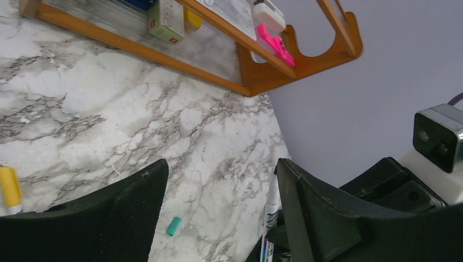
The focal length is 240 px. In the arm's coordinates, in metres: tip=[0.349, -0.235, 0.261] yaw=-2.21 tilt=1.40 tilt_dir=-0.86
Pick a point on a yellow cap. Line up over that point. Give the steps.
Yellow cap: at (10, 177)
Going straight down, the gripper lands at: (68, 198)
Error right in the picture ~ -0.061 m
Error up in the picture ~ 0.013 m
Picture right, in the arm's axes = (cos(yaw), sin(yaw)) = (cos(-2.21), sin(-2.21)) = (-0.597, -0.803)
Picture up, in the arm's axes = (-sin(yaw), cos(yaw)) = (0.803, -0.597)
Move = error right * picture right + error up * picture up = -0.061 * (-0.597, -0.803) + 0.013 * (0.803, -0.597) = (0.047, 0.041) m
Goal = tip + move = (0.349, -0.235) + (0.047, 0.041) = (0.396, -0.194) m
Length of the move = sqrt(0.047**2 + 0.041**2) = 0.062 m
Lined up before the move (within 0.02 m)? 0.062 >= 0.02, so no
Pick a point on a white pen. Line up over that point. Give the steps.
White pen: at (272, 204)
Going straight down, the gripper lands at: (68, 198)
Error right in the picture ~ 0.062 m
Error up in the picture ~ -0.020 m
Picture right, in the arm's axes = (cos(yaw), sin(yaw)) = (cos(-2.21), sin(-2.21)) = (-0.597, -0.803)
Picture up, in the arm's axes = (-sin(yaw), cos(yaw)) = (0.803, -0.597)
Move = error right * picture right + error up * picture up = 0.062 * (-0.597, -0.803) + (-0.020) * (0.803, -0.597) = (-0.053, -0.038) m
Goal = tip + move = (0.349, -0.235) + (-0.053, -0.038) = (0.296, -0.273) m
Length of the move = sqrt((-0.053)**2 + (-0.038)**2) = 0.065 m
Lined up before the move (within 0.02 m)? 0.065 >= 0.02, so no
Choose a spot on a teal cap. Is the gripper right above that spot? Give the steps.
Teal cap: at (174, 225)
Going straight down, the gripper lands at: (68, 198)
Error right in the picture ~ 0.159 m
Error up in the picture ~ -0.025 m
Picture right, in the arm's axes = (cos(yaw), sin(yaw)) = (cos(-2.21), sin(-2.21)) = (-0.597, -0.803)
Picture up, in the arm's axes = (-sin(yaw), cos(yaw)) = (0.803, -0.597)
Move = error right * picture right + error up * picture up = 0.159 * (-0.597, -0.803) + (-0.025) * (0.803, -0.597) = (-0.115, -0.113) m
Goal = tip + move = (0.349, -0.235) + (-0.115, -0.113) = (0.234, -0.348) m
Length of the move = sqrt((-0.115)**2 + (-0.113)**2) = 0.161 m
Lined up (within 0.02 m)? 0.161 >= 0.02, so no
